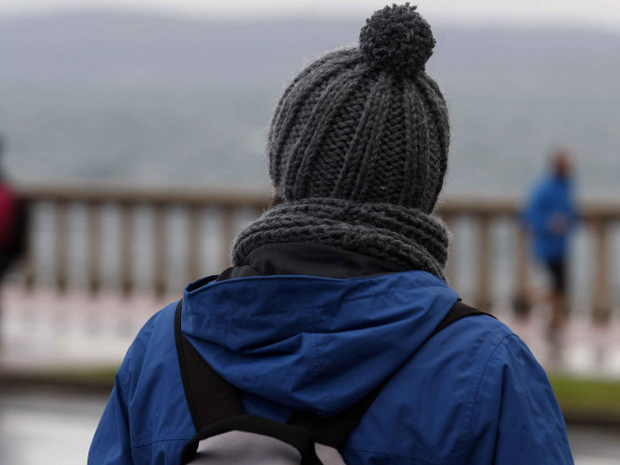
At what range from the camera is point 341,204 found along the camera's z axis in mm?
3347

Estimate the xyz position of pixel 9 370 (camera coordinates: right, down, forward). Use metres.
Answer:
(-2.58, 1.18, 18.31)

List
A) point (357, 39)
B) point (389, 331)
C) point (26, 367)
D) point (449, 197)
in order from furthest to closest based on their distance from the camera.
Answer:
point (449, 197) > point (26, 367) > point (357, 39) > point (389, 331)

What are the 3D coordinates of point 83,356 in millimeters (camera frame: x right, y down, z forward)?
(-2022, 1105, 19042)

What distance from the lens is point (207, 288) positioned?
340cm

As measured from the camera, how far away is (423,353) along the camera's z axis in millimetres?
3124

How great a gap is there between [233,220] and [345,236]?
19839mm

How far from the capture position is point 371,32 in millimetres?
3498

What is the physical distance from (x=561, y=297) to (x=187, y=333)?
18.2 meters

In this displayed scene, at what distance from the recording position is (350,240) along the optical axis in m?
3.28

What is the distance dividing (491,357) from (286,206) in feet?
1.81

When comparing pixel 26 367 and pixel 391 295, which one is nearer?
pixel 391 295

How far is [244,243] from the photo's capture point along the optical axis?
3567 millimetres

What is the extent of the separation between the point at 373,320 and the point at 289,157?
444 millimetres

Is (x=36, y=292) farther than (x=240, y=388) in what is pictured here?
Yes

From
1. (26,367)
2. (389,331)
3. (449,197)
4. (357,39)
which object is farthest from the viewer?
(449,197)

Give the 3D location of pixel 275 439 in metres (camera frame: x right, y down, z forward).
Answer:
(-0.05, 0.29, 3.01)

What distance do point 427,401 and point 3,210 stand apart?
645 inches

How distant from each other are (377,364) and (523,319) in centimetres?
1922

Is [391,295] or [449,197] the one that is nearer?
[391,295]

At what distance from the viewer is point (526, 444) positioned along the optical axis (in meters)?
3.06

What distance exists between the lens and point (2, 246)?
1939cm

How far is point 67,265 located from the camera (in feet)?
81.1
